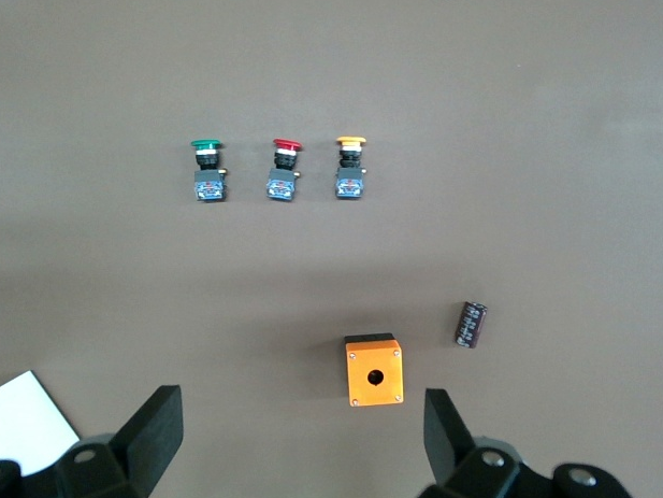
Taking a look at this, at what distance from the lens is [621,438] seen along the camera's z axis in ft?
2.111

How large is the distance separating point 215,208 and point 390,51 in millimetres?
322

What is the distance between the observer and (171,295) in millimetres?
594

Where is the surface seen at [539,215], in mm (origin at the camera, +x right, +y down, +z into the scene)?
(301, -48, 595)

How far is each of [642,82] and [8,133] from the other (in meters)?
0.877

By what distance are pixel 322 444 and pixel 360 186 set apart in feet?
1.283

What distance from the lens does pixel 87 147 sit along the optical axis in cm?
56.6

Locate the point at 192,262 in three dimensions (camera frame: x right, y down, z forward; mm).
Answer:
(-196, 20, 590)

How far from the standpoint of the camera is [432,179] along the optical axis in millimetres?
584

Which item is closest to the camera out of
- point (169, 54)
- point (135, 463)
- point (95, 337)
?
point (135, 463)

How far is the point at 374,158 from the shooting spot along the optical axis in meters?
0.578

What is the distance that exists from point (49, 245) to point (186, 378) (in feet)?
0.877

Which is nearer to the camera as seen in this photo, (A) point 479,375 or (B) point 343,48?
(B) point 343,48

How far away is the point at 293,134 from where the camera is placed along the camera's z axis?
57.1 centimetres

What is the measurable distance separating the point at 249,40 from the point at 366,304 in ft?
1.305

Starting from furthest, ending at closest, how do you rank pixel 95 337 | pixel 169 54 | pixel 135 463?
pixel 95 337, pixel 169 54, pixel 135 463

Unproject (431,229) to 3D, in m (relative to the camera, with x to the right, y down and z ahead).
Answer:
(0.143, -0.028, 0.593)

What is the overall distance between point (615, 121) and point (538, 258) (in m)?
0.221

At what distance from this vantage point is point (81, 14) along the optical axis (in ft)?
1.784

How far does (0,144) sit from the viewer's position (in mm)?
561

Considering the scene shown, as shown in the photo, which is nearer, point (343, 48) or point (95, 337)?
point (343, 48)

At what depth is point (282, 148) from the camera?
54.9cm

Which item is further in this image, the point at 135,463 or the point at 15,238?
the point at 15,238
